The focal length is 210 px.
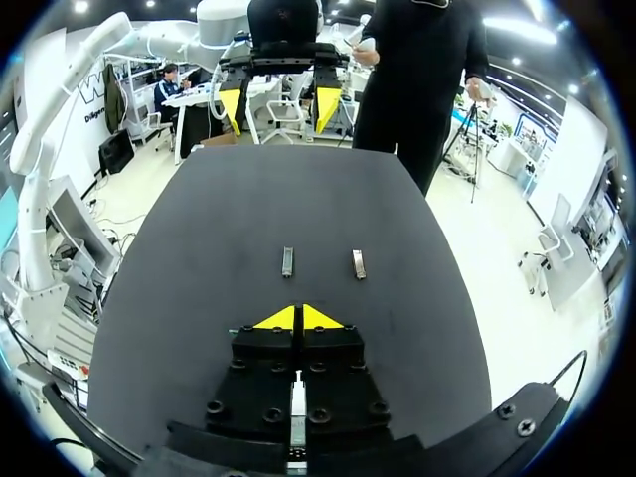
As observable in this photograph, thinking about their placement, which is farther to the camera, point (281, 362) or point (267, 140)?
point (267, 140)

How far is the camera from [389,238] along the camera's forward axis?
1.218 feet

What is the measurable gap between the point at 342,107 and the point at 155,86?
98.63 inches

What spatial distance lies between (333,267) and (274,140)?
7.788ft

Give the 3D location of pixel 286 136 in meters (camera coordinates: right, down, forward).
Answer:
(-0.240, -1.144, 2.316)

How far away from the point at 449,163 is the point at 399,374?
3151 mm

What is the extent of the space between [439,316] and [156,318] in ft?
1.463

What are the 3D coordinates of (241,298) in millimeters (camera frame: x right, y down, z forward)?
(-95, 96, 287)

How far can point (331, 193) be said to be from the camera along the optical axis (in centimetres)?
45.1

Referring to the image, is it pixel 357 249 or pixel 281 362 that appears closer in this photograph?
pixel 281 362

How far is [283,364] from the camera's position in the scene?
0.245 ft

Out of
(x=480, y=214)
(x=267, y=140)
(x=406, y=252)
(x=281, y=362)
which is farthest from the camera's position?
(x=267, y=140)

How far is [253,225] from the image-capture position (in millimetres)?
383

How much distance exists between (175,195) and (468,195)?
8.932 feet

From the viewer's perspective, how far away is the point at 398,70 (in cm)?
52.9

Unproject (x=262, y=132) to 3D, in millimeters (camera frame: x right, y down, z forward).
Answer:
(-536, -1221, 2325)

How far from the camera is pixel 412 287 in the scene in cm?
30.3

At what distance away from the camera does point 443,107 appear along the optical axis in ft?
1.877

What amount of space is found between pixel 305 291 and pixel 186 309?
0.185m

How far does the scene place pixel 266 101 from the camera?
6.838 feet

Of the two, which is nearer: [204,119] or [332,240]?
[332,240]

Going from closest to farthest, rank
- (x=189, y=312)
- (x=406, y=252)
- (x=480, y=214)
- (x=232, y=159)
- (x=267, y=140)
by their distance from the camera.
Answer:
(x=189, y=312) → (x=406, y=252) → (x=232, y=159) → (x=480, y=214) → (x=267, y=140)

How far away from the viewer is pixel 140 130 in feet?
7.664
